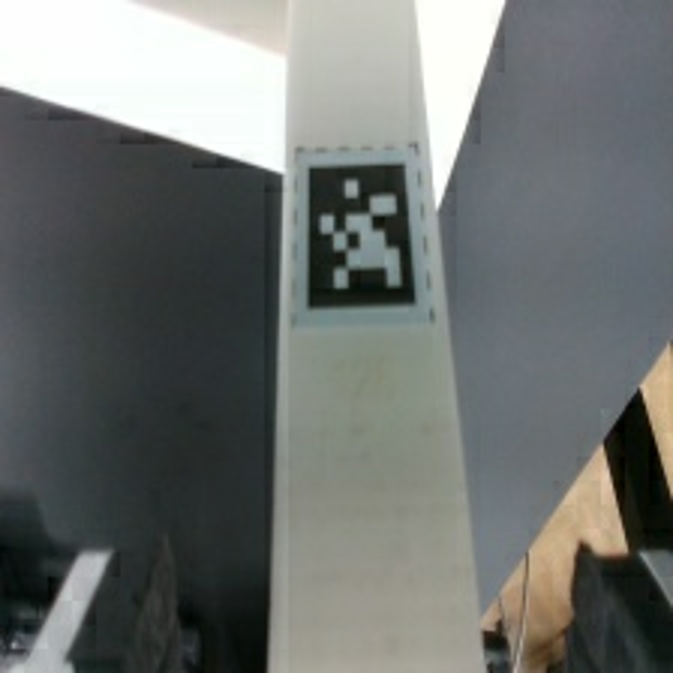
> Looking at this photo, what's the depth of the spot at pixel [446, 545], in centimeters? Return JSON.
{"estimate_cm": 7.2}
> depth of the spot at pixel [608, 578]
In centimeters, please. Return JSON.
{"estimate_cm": 7.8}
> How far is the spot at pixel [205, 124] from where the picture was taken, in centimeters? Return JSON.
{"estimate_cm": 16.2}
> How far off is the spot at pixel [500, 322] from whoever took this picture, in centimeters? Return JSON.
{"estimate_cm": 25.7}
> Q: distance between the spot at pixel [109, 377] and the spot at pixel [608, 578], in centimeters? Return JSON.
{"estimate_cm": 25.9}
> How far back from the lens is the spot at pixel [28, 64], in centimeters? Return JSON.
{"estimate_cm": 15.1}
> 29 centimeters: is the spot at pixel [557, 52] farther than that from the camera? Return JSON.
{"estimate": false}
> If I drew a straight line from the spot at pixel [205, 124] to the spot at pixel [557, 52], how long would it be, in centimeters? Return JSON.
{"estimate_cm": 13.4}
